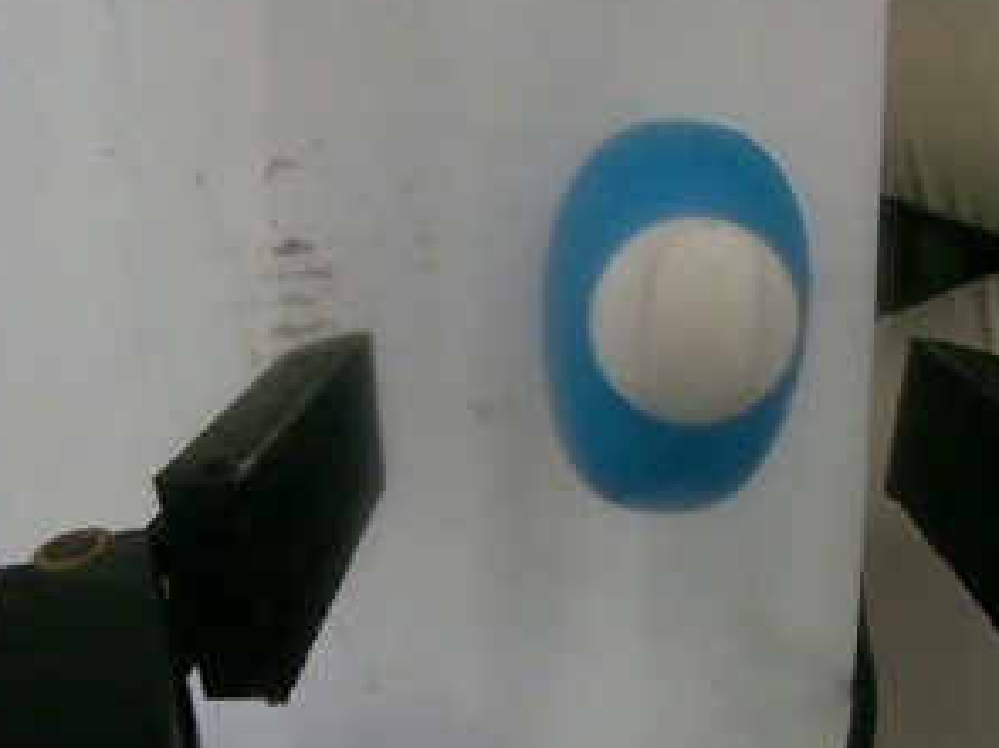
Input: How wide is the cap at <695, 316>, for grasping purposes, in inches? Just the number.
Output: 1.3
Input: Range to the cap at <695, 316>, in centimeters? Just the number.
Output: 11.4
